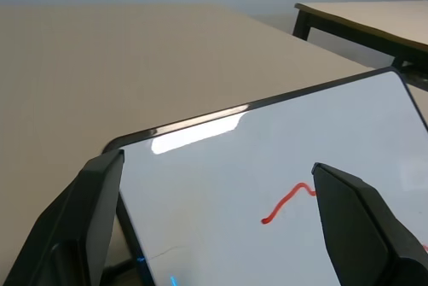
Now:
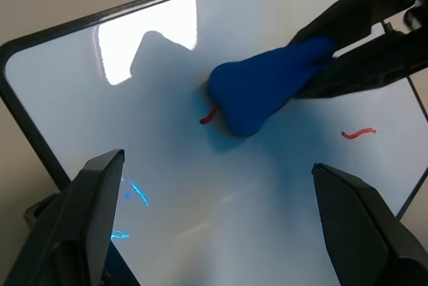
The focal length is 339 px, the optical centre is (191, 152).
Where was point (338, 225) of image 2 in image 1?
on the gripper
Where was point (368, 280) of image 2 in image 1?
on the gripper
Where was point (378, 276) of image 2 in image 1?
on the gripper
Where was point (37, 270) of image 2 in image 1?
on the gripper
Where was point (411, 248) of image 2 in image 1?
on the gripper
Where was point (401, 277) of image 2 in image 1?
on the gripper
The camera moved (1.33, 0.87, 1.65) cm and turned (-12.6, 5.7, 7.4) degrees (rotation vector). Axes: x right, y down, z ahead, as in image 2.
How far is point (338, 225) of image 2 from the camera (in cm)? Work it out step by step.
Same point in image 1: it moves with the camera, so can't triangulate
Estimated depth ≈ 10.4 cm
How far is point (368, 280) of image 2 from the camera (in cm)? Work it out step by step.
Same point in image 1: it moves with the camera, so can't triangulate
Estimated depth ≈ 8.6 cm
